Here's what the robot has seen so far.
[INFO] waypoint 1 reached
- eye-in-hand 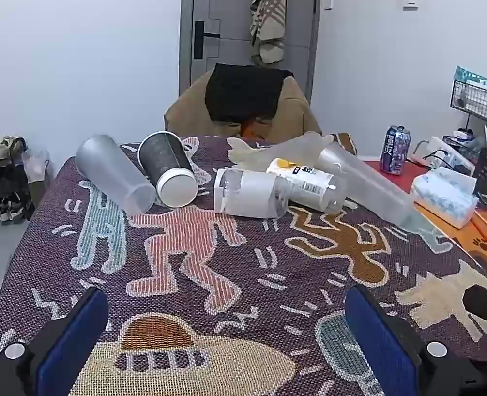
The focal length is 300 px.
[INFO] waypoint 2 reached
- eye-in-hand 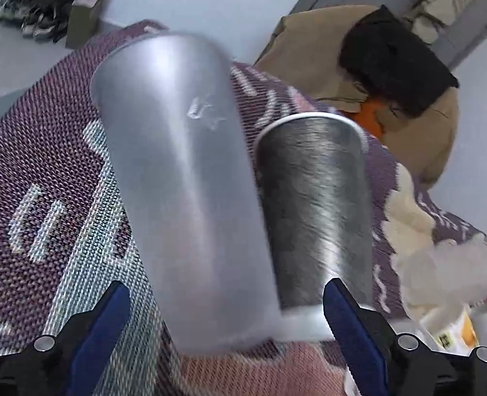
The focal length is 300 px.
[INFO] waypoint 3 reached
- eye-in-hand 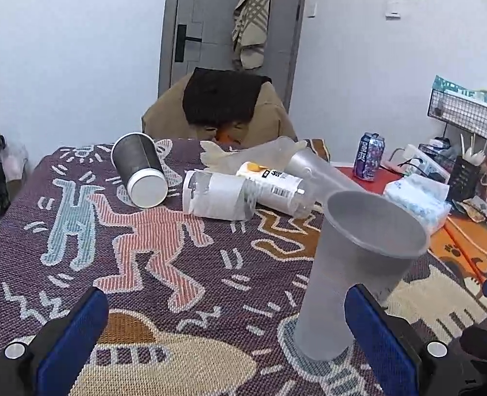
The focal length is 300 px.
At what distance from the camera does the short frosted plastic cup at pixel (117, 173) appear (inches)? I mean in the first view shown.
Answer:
16.4 in
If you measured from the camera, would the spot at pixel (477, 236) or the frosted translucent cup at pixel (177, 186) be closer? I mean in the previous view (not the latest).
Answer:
the frosted translucent cup at pixel (177, 186)
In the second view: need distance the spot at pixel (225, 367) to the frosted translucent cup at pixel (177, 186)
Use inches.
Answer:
4.2 in
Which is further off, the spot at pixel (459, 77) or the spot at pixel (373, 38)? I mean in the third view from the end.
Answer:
the spot at pixel (373, 38)
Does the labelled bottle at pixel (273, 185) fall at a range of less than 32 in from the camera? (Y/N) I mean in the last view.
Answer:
Y
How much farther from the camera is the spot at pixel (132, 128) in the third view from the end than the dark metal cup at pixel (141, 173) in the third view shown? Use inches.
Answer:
51.4 in
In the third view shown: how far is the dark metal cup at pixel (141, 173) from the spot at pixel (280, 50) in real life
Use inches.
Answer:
67.6 in
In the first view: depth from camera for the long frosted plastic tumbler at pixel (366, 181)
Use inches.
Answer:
19.1 in
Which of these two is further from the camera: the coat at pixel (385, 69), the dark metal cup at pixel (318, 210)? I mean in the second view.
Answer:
the coat
